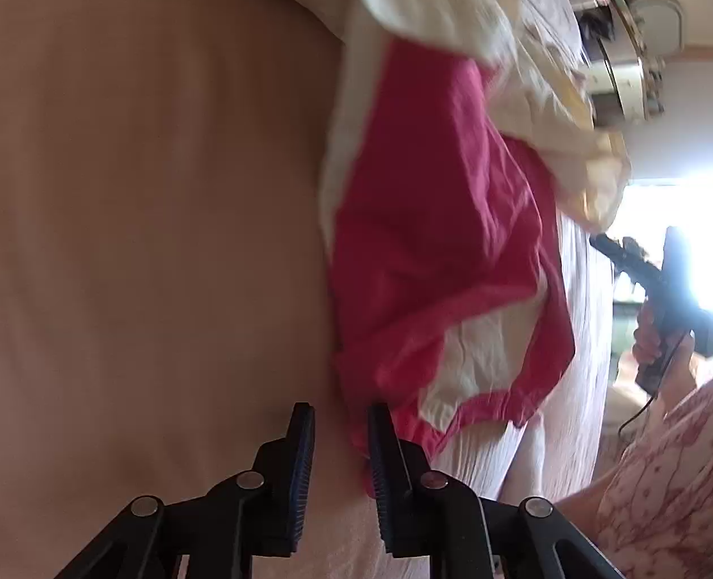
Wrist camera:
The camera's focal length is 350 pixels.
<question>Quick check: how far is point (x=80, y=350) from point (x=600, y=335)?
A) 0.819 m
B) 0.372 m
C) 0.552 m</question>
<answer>A</answer>
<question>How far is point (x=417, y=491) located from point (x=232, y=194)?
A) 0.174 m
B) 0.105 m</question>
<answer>B</answer>
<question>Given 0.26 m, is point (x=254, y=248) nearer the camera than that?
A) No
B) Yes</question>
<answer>B</answer>
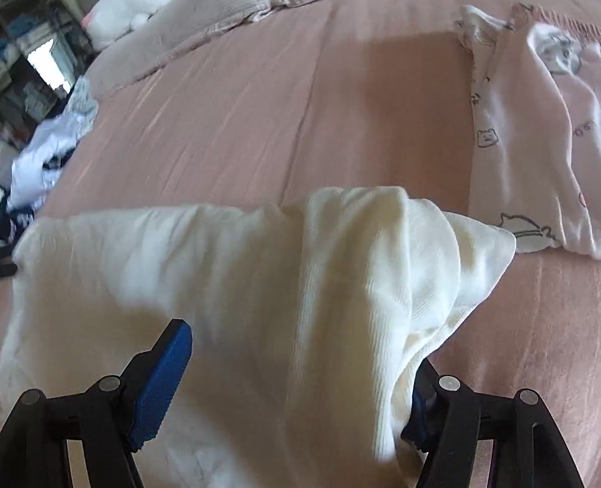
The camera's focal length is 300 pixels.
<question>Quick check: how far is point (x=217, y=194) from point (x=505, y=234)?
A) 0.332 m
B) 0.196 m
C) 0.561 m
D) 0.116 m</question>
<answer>B</answer>
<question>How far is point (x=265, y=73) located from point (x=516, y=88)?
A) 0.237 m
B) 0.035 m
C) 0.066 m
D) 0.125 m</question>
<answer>A</answer>
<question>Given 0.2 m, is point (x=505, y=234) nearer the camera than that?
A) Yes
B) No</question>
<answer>A</answer>
